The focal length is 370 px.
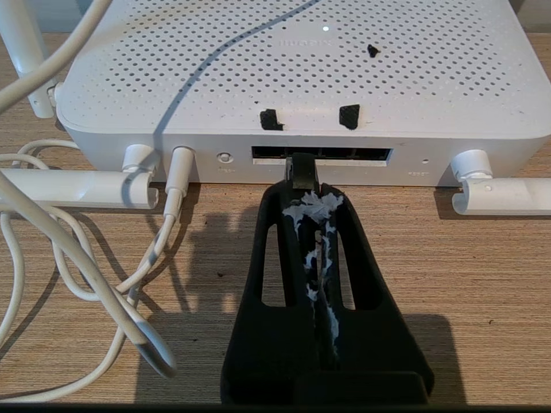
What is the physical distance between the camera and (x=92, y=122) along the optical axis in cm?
14.2

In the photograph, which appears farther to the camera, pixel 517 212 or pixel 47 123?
pixel 47 123

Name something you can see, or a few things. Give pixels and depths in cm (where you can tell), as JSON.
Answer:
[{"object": "dark port strip", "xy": [351, 155], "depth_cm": 15.2}, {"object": "black ethernet cable", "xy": [299, 170]}]

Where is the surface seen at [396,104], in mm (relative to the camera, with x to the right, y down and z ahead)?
(46, -39, 144)

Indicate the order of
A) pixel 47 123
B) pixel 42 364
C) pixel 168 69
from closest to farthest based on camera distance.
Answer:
pixel 42 364
pixel 168 69
pixel 47 123

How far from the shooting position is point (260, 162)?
0.507 feet

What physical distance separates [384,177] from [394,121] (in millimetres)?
28

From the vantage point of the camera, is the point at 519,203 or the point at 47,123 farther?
the point at 47,123

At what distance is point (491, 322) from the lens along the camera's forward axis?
5.42 inches

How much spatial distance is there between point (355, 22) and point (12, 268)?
0.593 feet

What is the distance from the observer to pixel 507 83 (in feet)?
0.492

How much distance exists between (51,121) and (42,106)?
0.030 meters

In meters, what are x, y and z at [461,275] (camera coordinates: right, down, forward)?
(0.073, 0.027, 0.147)

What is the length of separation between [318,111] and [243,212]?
0.173 ft

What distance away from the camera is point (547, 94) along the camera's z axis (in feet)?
0.486

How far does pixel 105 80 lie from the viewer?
152mm

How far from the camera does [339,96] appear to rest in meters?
0.146

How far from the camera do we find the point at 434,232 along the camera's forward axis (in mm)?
157
